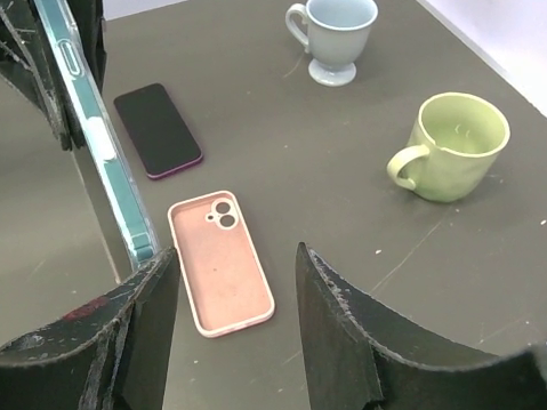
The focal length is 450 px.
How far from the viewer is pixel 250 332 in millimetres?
416

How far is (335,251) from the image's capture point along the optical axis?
18.38 inches

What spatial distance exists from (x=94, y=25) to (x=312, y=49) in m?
0.404

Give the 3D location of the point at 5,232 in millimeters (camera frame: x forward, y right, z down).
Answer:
(466, -290, 30)

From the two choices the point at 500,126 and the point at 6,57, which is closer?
the point at 6,57

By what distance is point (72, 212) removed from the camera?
0.482 meters

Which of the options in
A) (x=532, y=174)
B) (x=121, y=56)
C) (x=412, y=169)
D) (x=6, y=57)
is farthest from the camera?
(x=121, y=56)

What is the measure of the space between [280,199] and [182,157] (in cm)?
12.7

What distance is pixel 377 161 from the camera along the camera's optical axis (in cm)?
53.5

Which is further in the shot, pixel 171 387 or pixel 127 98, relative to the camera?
pixel 127 98

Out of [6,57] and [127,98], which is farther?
[127,98]

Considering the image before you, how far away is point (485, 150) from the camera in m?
0.474

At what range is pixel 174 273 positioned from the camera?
0.131 meters

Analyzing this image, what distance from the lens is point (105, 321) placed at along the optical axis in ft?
0.276

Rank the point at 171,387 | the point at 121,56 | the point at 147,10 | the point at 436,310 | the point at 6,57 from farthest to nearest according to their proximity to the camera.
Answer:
1. the point at 147,10
2. the point at 121,56
3. the point at 436,310
4. the point at 171,387
5. the point at 6,57

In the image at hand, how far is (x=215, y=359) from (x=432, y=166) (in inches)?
11.02

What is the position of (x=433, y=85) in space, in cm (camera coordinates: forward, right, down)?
(61.3, 21.6, -16.2)

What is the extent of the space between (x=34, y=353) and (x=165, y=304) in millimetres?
54

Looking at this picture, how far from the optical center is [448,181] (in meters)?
0.464

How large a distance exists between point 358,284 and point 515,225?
7.50 inches

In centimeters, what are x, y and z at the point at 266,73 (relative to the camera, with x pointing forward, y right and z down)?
(61.8, -1.0, -18.2)

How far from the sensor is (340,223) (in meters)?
0.486

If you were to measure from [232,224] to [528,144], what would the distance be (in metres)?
0.375
